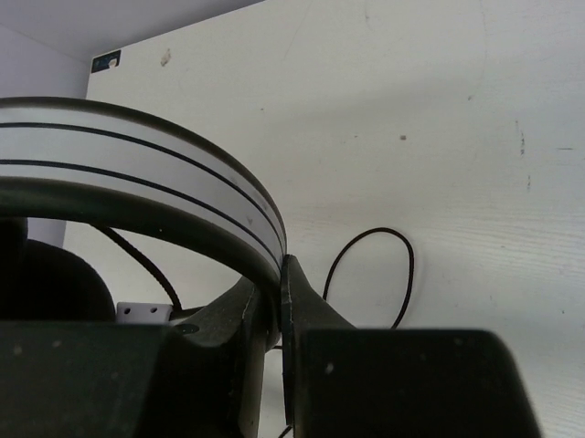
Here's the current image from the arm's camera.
| pixel x=152, y=43 range from camera | 66.2 cm |
| 3D distance between pixel x=152, y=43 and pixel x=313, y=144 | 43.3 cm |
| depth to pixel x=313, y=144 | 44.5 cm |
| pixel x=120, y=130 range from camera | 8.3 cm |
| closer to viewer pixel x=115, y=172 vs pixel x=232, y=88 | pixel x=115, y=172 |
| direct distance pixel x=267, y=54–pixel x=232, y=88 | 7.3 cm |
| pixel x=267, y=54 range from camera | 50.3 cm |
